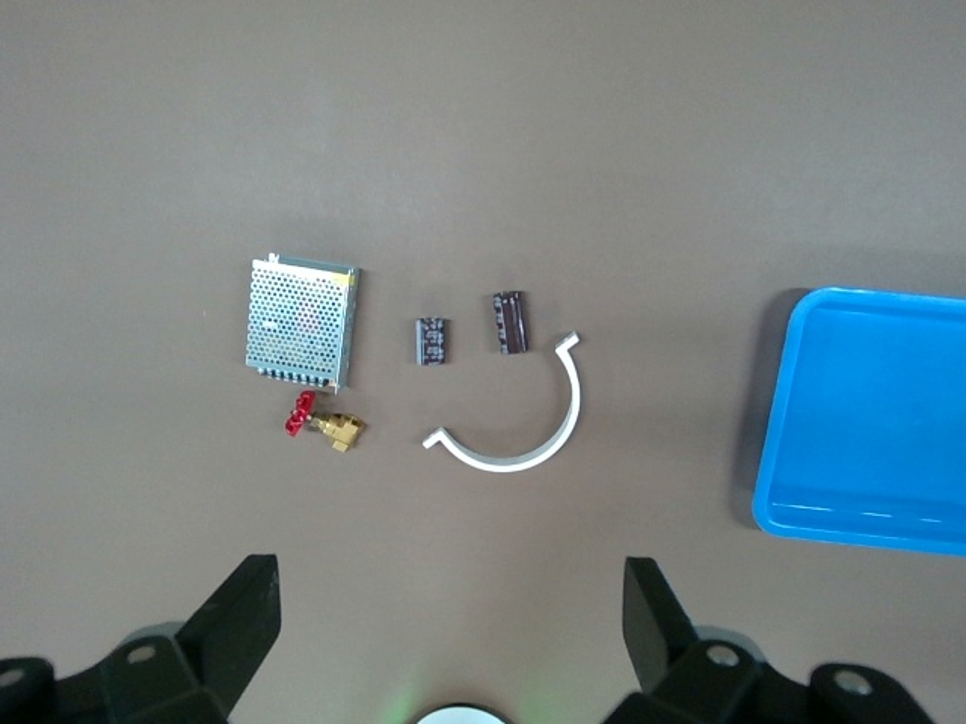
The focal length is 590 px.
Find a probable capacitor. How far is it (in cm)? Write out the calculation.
Location: (507, 302)
Opposite edges: (507, 291), (514, 354)
Size in the image = √((514 − 507)² + (354 − 291)²) = 63 px
True size ≈ 6.4 cm
Distance from the camera = focal length × true size / size in the image = 590 × 6.4 / 63 = 59.9 cm
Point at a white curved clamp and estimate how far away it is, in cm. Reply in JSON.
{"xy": [477, 460], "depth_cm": 62.8}
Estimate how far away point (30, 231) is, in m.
0.624
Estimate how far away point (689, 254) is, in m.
0.591
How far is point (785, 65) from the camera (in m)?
0.550
